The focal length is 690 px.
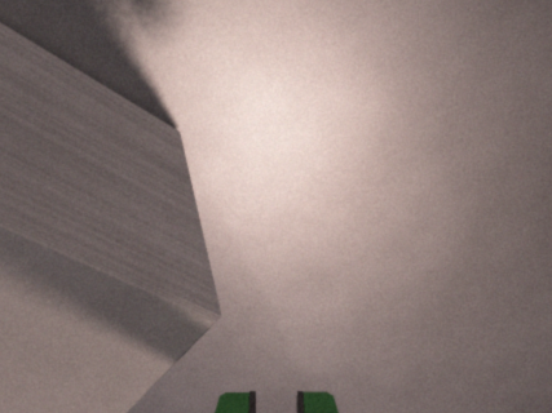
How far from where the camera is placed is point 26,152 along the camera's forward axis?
139 millimetres

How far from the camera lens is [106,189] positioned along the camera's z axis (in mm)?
151

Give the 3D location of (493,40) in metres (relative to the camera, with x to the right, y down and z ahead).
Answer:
(0.066, -0.051, 0.213)

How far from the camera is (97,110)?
0.177 m

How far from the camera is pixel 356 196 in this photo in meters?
0.238

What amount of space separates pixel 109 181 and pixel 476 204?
0.148m

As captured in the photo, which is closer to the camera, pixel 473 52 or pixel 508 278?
pixel 473 52

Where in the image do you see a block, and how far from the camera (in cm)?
[7,230], 11.9 cm

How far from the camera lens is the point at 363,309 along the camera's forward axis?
273mm

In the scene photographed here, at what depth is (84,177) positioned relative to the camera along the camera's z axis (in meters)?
0.148

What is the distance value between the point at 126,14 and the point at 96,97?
0.023 meters

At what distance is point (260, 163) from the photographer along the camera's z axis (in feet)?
0.725

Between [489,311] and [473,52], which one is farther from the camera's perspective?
[489,311]

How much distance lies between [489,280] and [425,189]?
61mm

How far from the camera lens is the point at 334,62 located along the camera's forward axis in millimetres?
205

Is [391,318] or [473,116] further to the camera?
[391,318]

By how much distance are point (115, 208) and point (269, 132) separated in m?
0.078

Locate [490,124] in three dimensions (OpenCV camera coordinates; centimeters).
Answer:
(7.2, -2.7, 23.3)
